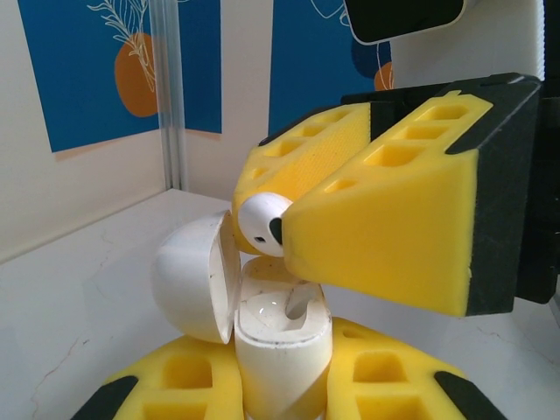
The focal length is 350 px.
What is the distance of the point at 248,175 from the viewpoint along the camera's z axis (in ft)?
0.308

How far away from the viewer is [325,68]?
61.9cm

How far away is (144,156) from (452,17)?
0.720m

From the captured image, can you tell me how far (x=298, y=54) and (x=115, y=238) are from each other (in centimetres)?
45.6

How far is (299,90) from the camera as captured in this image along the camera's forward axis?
25.65 inches

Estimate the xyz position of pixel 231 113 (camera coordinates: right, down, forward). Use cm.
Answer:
(-10.3, -20.2, 72.3)

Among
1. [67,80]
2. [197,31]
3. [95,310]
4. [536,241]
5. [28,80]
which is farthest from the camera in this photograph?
[197,31]

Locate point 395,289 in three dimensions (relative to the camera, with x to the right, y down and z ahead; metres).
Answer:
(0.023, 0.016, 0.069)

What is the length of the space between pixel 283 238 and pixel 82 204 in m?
0.656

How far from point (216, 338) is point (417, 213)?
45 mm

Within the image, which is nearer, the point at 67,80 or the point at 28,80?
the point at 28,80

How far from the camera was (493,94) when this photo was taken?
0.281 ft

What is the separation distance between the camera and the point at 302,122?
0.119m

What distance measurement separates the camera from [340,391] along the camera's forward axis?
58 mm

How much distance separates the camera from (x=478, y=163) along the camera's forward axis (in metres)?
0.063

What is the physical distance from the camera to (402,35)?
0.391 ft

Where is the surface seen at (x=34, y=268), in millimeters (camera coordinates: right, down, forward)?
(-342, 82, 473)

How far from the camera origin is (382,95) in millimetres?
127

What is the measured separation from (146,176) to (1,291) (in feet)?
1.240

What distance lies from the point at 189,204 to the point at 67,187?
0.712 ft

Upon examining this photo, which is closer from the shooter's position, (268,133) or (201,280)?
(201,280)

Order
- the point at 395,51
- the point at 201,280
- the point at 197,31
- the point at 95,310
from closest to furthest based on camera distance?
the point at 201,280, the point at 395,51, the point at 95,310, the point at 197,31

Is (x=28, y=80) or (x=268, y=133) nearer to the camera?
(x=28, y=80)
